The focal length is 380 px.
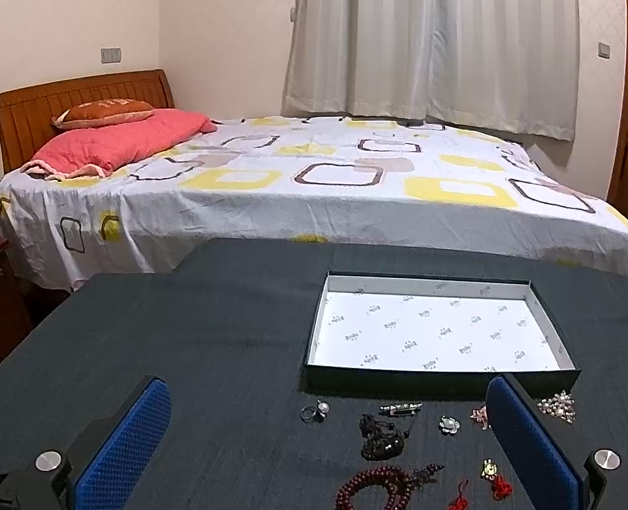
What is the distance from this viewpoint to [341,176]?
96.5 cm

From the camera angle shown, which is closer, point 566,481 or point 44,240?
point 566,481

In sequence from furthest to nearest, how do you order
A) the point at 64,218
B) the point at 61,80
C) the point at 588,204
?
the point at 61,80, the point at 64,218, the point at 588,204

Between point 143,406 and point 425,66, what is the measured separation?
2113mm

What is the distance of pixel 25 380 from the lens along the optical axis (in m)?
0.394

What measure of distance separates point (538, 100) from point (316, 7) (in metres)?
1.315

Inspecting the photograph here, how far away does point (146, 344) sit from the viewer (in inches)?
18.77

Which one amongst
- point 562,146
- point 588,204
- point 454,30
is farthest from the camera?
point 562,146

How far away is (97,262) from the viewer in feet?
3.168

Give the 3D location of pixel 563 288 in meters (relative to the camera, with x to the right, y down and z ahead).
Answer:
(0.457, 0.057, 0.593)

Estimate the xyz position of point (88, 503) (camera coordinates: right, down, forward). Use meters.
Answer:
(-0.050, 0.053, 0.059)

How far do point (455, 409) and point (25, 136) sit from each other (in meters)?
1.696

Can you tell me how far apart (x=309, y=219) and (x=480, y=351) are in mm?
477

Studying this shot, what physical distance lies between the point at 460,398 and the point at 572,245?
1.783 feet

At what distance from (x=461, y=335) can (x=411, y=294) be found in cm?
11.3

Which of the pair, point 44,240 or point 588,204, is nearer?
point 588,204

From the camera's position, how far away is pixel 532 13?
1.517 m

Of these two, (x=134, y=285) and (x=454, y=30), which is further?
(x=454, y=30)

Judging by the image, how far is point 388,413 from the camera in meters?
0.373

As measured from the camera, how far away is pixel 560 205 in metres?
0.781

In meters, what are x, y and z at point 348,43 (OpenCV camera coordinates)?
(0.178, -1.162, 1.870)

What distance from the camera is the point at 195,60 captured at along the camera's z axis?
210.2cm

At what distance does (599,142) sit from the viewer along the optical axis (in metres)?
1.782
